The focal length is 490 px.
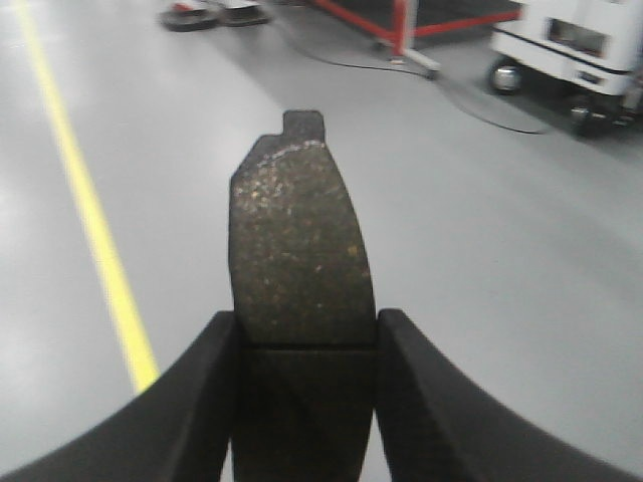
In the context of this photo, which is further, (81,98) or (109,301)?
(81,98)

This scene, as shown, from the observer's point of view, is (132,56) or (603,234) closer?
(603,234)

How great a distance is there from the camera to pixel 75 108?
2451 millimetres

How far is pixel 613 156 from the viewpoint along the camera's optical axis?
80.78 inches

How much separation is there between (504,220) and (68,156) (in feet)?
5.791

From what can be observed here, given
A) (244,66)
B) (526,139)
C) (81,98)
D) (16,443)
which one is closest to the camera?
(16,443)

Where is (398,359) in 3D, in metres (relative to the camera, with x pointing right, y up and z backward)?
(0.018, -0.028, -0.099)

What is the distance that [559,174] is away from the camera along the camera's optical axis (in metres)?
1.961

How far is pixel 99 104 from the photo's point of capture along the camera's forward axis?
98.20 inches

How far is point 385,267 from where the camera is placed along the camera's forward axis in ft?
5.227

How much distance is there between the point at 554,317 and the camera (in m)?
1.427

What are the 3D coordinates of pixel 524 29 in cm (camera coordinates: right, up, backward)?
(97.8, 86.3, -226.0)

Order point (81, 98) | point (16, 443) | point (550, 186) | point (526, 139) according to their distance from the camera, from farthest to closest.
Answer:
point (81, 98)
point (526, 139)
point (550, 186)
point (16, 443)

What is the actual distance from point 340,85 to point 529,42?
95.9cm

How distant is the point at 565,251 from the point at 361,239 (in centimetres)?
173.3

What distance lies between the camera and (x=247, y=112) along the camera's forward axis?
243.0cm

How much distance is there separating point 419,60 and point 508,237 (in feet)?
5.345

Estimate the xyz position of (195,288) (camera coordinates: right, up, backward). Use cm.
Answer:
(-34.0, -20.7, -147.7)

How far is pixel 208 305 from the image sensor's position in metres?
1.417

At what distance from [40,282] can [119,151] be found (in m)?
0.793

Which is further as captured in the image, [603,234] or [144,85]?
[144,85]

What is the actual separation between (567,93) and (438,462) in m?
2.702

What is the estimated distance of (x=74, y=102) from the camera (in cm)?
250.4
